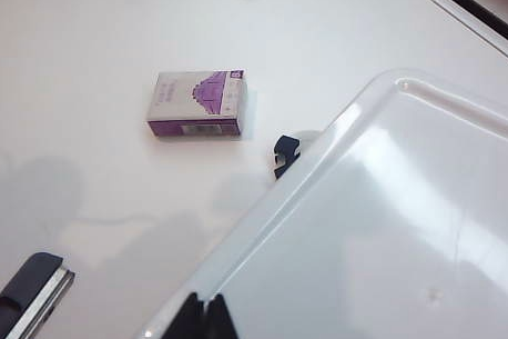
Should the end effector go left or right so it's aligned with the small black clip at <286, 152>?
right
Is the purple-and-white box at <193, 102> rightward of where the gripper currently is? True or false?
false
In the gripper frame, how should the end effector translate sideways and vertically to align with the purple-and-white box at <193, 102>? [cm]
left 4.6 cm, down 11.9 cm
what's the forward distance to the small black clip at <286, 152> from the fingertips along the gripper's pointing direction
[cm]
24.5 cm
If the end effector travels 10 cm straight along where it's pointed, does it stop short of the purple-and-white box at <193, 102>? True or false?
true
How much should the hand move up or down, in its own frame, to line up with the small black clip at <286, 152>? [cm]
down 13.6 cm
